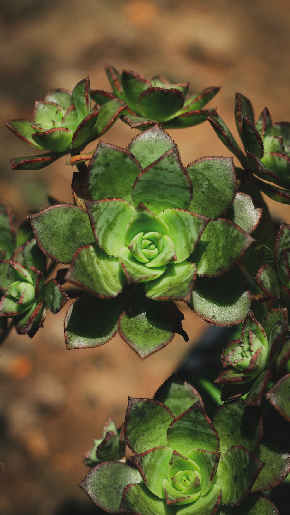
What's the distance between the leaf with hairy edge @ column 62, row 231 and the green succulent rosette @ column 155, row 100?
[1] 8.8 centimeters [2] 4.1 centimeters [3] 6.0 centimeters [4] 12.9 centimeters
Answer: 1
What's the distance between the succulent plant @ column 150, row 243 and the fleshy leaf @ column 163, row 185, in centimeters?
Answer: 2.8 centimeters.
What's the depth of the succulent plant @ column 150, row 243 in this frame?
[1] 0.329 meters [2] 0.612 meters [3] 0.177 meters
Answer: 1
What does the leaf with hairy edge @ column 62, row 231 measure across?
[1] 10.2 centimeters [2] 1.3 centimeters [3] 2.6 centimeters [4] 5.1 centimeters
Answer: 3
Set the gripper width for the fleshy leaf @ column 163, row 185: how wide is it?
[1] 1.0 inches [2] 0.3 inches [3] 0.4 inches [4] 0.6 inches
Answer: 1
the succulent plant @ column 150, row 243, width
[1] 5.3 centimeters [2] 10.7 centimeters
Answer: 2
